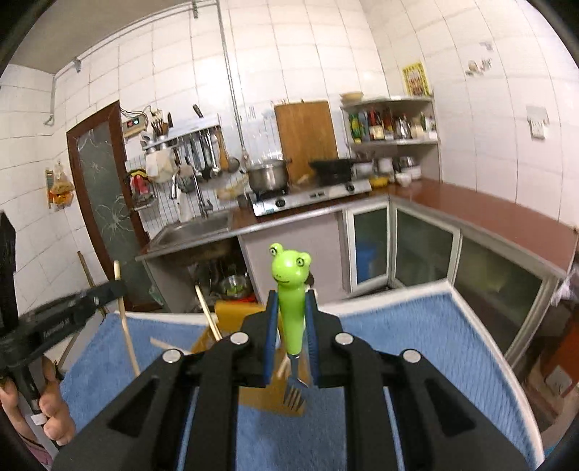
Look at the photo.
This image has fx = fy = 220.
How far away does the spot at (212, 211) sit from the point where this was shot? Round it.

~154 cm

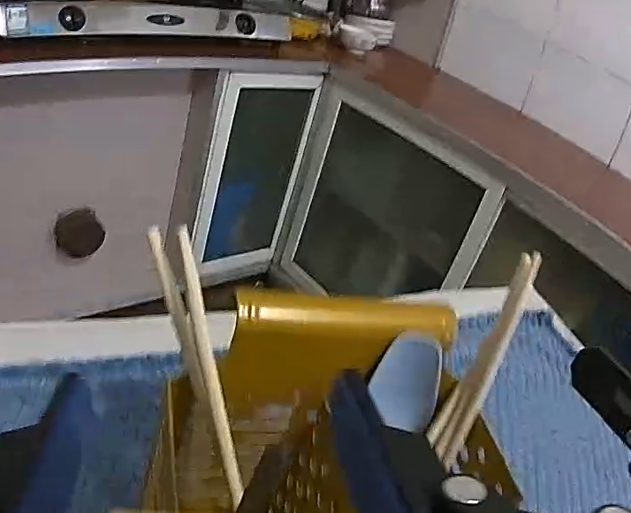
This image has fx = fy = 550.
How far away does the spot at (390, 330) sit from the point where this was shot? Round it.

~24 cm

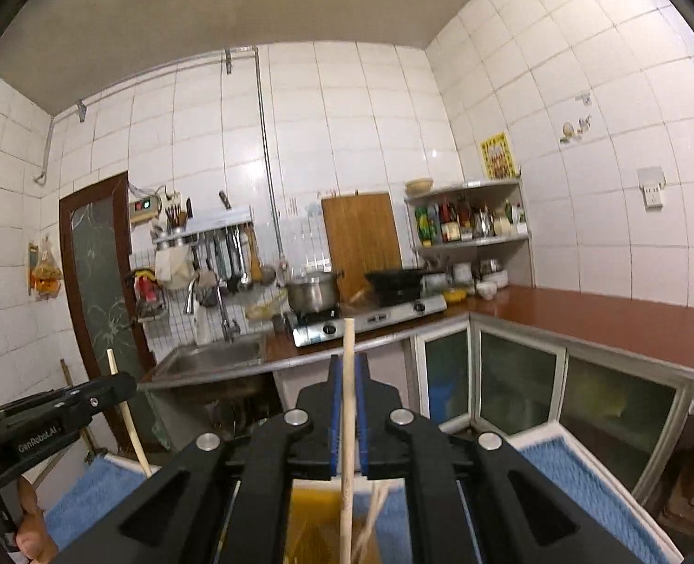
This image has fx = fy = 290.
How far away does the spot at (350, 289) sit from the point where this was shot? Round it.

~168 cm

